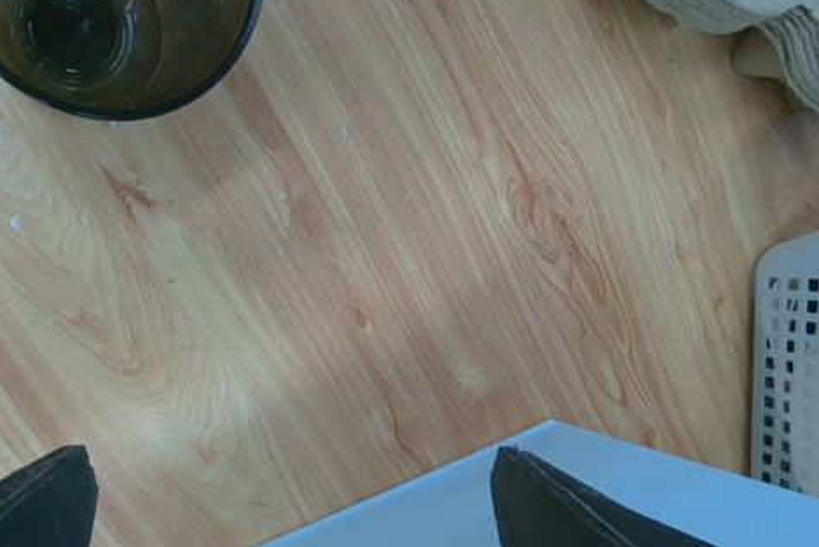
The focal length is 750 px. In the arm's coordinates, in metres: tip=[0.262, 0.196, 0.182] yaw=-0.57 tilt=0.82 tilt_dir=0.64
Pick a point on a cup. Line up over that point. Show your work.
Cup: pixel (114, 35)
Spot straight below the gripper: (152, 370)
Error right in the picture ≈ -0.012 m
Error up in the picture ≈ 0.129 m
Picture right, in the arm's axes = (cos(yaw), sin(yaw)) = (cos(-0.57), sin(-0.57)) = (0.842, -0.540)
Picture up, in the arm's axes = (-sin(yaw), cos(yaw)) = (0.540, 0.842)
Move = error right × picture right + error up × picture up = -0.012 × (0.842, -0.540) + 0.129 × (0.540, 0.842) = (0.060, 0.115) m
Goal = tip + move = (0.262, 0.196) + (0.060, 0.115) = (0.322, 0.311) m
Distance to move = √(0.060² + 0.115²) = 0.130 m
Lined up already (within 0.02 m)? 0.130 ≥ 0.02, so no
